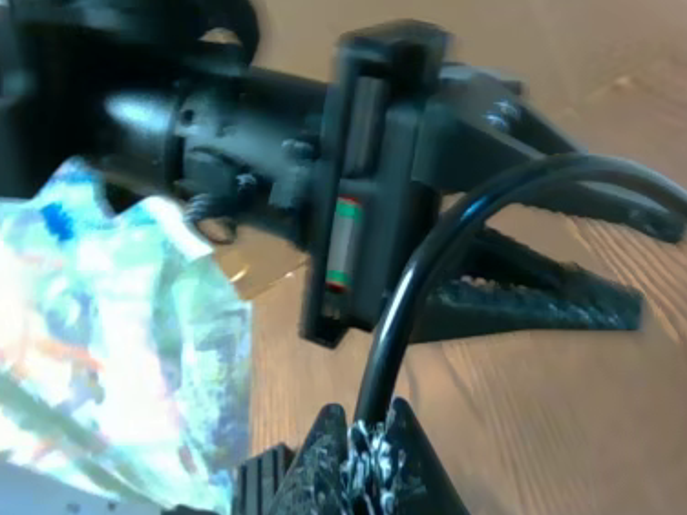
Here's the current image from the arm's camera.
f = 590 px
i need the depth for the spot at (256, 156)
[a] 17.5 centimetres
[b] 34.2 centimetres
a
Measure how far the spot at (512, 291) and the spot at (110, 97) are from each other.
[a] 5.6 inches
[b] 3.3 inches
a
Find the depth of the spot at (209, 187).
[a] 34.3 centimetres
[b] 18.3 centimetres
b
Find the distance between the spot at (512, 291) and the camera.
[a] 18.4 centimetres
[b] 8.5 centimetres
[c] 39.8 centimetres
a
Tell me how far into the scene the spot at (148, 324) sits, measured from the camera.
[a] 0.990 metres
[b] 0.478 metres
a
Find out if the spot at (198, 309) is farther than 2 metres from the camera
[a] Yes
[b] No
b
